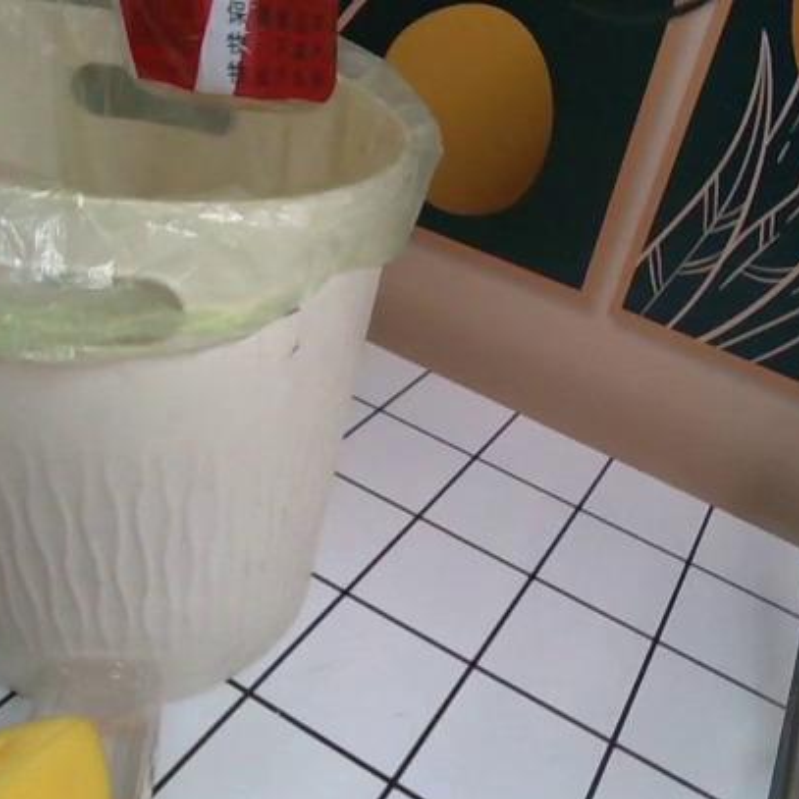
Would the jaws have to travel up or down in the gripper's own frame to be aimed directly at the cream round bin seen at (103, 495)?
The gripper should go down.
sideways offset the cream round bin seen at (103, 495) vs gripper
15.5 cm left, more or less.
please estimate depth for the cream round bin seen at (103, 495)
Looks like 31.5 cm.
